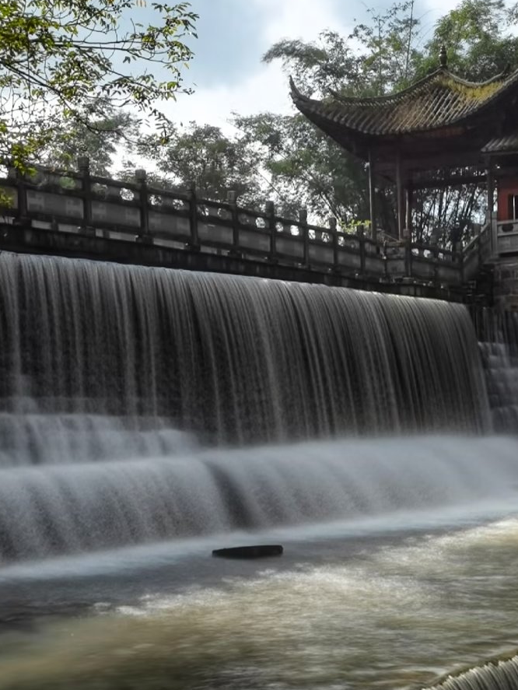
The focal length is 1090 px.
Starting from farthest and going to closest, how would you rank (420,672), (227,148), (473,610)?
(227,148) > (473,610) > (420,672)

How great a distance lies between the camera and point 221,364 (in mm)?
16959

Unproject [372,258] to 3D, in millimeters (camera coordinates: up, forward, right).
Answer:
(1748, 23036, 2359)

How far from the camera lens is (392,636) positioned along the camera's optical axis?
7348 mm

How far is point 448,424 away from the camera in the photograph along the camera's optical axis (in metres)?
20.5

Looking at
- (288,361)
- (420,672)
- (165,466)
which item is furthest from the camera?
(288,361)

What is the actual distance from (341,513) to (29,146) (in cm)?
777

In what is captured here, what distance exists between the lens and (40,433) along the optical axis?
14621 millimetres

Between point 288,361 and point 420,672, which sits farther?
point 288,361

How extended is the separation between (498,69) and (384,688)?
32.9 meters

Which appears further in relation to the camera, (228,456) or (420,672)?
(228,456)

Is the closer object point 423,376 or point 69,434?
point 69,434

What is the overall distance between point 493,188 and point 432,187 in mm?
2861

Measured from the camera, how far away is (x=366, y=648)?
7.02 metres

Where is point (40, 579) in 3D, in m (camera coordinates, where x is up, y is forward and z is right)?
(-2.26, 10.63, -2.09)

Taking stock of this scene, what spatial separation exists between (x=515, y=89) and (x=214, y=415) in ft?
45.3

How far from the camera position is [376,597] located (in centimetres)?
898

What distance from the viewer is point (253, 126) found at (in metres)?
40.3

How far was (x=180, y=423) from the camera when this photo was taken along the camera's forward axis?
53.6ft

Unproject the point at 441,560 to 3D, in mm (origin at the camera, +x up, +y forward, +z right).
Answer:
(-2222, 11076, 1880)

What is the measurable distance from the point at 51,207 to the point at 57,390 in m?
3.23

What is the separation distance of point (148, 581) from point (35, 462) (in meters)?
4.42

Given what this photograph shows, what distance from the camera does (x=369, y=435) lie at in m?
18.9
